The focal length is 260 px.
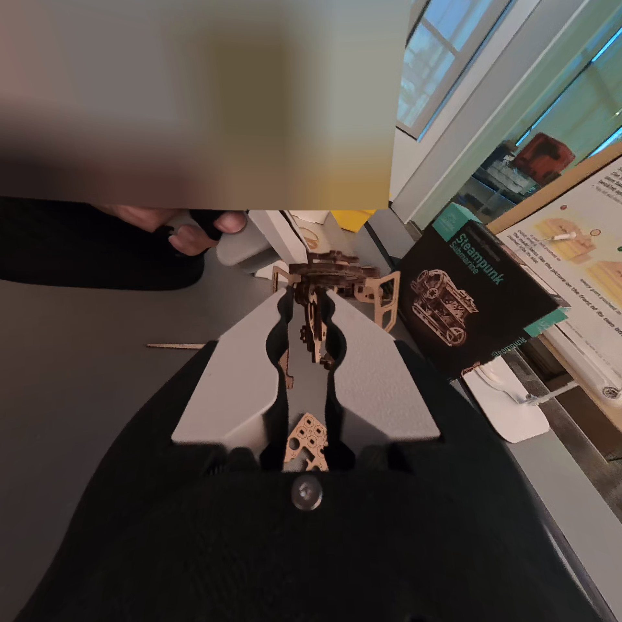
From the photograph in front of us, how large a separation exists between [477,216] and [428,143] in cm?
107.7

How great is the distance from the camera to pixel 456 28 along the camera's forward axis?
2320 mm

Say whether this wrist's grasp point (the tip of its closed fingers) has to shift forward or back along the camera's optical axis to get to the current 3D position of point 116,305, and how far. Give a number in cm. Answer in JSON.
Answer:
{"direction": "forward", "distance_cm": 8.5}

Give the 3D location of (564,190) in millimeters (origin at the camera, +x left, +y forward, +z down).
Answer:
(-352, 363, -167)

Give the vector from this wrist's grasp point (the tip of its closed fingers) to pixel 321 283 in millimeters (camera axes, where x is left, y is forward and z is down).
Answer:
(-8, 2, -3)

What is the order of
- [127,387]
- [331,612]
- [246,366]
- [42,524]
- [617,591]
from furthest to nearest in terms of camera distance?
[617,591]
[127,387]
[42,524]
[246,366]
[331,612]

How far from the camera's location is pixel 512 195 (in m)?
3.00

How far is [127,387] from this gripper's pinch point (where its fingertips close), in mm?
164

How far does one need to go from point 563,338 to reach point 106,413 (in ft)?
1.49

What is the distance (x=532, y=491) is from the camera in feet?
1.07

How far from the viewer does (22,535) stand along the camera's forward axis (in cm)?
13.8

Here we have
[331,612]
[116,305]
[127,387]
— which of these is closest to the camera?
[331,612]

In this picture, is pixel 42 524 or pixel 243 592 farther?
pixel 42 524

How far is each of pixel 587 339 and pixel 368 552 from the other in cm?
40.0

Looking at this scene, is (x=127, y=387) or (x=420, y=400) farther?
(x=127, y=387)

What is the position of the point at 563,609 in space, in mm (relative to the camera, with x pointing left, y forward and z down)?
(-39, 40, 46)

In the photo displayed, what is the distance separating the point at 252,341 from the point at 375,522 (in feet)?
0.21

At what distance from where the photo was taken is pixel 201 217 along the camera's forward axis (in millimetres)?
183

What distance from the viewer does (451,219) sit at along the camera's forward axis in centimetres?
36.6

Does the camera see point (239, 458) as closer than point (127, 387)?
Yes

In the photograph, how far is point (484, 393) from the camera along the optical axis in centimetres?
40.9

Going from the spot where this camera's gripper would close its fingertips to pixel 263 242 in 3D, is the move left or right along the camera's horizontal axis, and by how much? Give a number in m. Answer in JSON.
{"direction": "left", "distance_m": 0.032}

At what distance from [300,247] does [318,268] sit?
43 millimetres

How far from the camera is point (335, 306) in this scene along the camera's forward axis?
4.46 inches

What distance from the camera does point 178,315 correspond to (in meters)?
0.26

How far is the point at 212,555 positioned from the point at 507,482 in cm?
5.9

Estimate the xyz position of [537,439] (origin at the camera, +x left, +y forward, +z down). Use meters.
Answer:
(-0.348, 0.401, 0.198)
